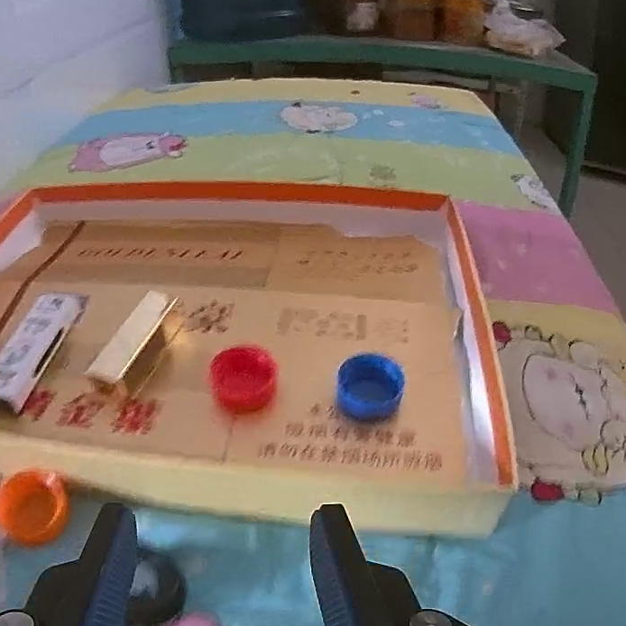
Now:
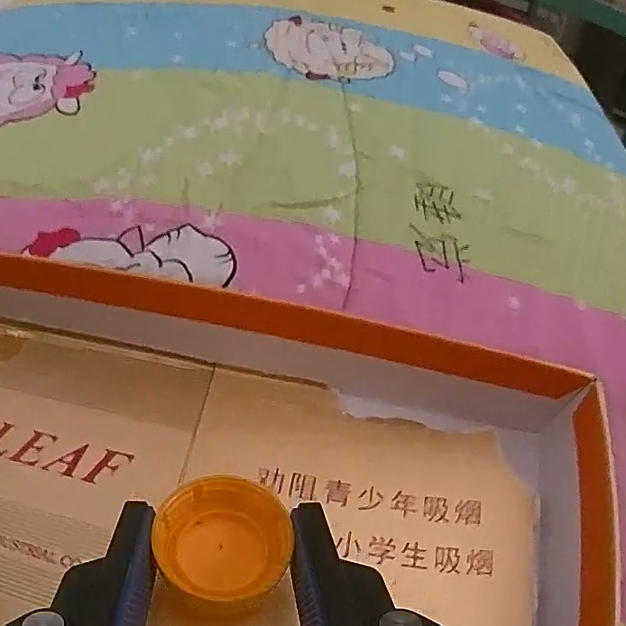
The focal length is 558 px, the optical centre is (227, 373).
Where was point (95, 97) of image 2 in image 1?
[189, 149]
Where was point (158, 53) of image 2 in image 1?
[218, 128]
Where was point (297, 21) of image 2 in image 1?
[298, 105]
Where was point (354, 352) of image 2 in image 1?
[340, 203]
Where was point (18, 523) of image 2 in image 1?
[203, 272]
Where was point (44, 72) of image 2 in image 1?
[151, 140]
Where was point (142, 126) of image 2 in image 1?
[221, 158]
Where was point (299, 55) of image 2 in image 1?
[301, 122]
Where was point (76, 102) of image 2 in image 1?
[178, 152]
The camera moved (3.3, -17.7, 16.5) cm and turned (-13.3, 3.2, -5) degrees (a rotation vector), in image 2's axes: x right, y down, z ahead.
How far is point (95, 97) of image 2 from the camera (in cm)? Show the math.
In image 1: (189, 149)
Lens distortion: too large to triangulate
Depth by eye ≈ 27.0 cm
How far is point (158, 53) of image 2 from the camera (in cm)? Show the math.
In image 1: (218, 128)
Lens distortion: too large to triangulate
Depth by eye ≈ 30.1 cm
